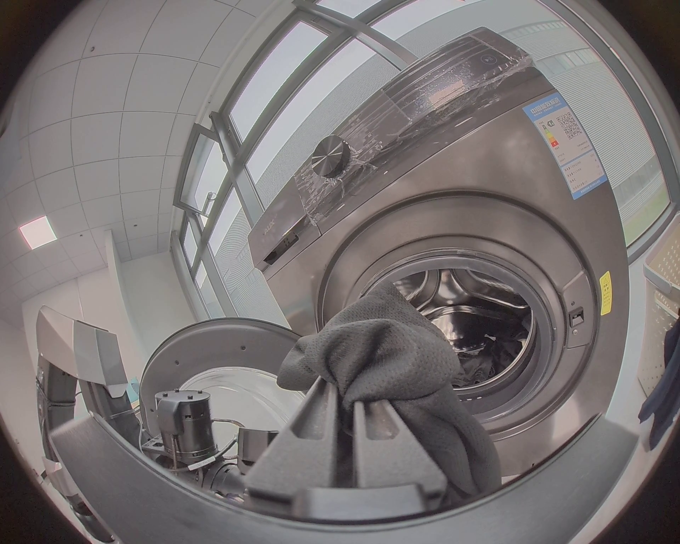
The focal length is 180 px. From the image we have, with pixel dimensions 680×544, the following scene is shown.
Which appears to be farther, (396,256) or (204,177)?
(204,177)

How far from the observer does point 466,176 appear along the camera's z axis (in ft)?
0.515

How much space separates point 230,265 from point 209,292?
110.9cm

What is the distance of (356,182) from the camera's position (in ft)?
0.726

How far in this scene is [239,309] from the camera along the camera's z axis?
88.52 inches

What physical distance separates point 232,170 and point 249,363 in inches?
69.38

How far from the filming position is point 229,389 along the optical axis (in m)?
0.240

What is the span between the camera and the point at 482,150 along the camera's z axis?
13.8 cm

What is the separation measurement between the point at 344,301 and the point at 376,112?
11.10 inches

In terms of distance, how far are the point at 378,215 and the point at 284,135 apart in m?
1.469

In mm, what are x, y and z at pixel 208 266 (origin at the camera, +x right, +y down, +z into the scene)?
(-1906, -77, 2307)

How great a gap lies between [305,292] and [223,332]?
0.538ft

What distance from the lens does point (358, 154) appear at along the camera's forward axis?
8.09 inches

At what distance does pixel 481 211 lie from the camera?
0.539ft

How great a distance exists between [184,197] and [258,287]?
2.056 meters

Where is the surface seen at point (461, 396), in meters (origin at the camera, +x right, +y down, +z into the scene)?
(0.241, 0.249, 0.283)

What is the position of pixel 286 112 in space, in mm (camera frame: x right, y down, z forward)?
(-420, -1240, 1123)

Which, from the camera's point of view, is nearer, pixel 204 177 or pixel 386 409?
pixel 386 409

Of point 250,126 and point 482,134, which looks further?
point 250,126

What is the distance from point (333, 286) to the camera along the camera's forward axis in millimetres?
309

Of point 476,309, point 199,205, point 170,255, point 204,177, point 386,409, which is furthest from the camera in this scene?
point 170,255

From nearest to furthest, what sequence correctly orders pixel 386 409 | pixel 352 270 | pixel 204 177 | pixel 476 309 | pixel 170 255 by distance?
1. pixel 386 409
2. pixel 352 270
3. pixel 476 309
4. pixel 204 177
5. pixel 170 255

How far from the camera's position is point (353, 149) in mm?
208
